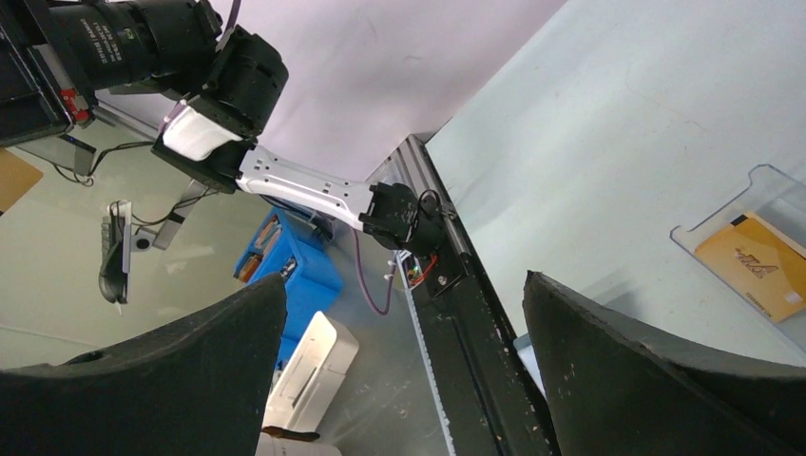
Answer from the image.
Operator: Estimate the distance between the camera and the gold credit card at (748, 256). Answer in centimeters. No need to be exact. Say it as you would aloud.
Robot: Thirty-six centimetres
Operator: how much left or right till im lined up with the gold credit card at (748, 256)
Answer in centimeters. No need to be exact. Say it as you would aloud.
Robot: Thirty centimetres to the right
